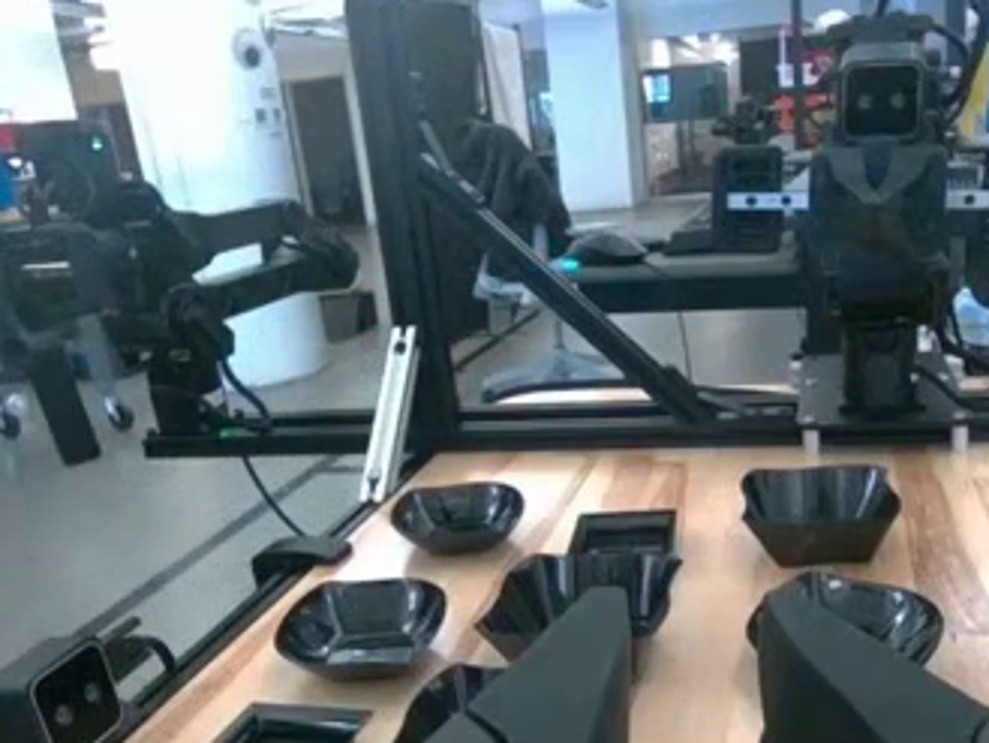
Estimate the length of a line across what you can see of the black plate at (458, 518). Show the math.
Actual span ≈ 8.1 cm
Edge pixels: (395, 526), (521, 512)
Apparent span = sqrt((521 - 395)^2 + (526 - 512)^2) = 127 px
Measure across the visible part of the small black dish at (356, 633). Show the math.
Actual span ≈ 8.2 cm
Edge pixels: (278, 630), (437, 630)
Apparent span = 437 - 278 = 159 px
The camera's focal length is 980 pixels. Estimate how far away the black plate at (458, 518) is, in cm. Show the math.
Depth = focal length * actual span / apparent span = 980 * 8.1 / 127 = 62.5 cm
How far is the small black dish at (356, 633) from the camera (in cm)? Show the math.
Depth = focal length * actual span / apparent span = 980 * 8.2 / 159 = 50.5 cm
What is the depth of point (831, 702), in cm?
8.2
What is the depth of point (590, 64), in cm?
436.4
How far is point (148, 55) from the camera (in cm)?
383.5
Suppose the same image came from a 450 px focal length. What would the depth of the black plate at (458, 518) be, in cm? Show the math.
Depth = focal length * actual span / apparent span = 450 * 8.1 / 127 = 28.7 cm
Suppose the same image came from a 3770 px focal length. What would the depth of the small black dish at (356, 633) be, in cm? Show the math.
Depth = focal length * actual span / apparent span = 3770 * 8.2 / 159 = 194.4 cm
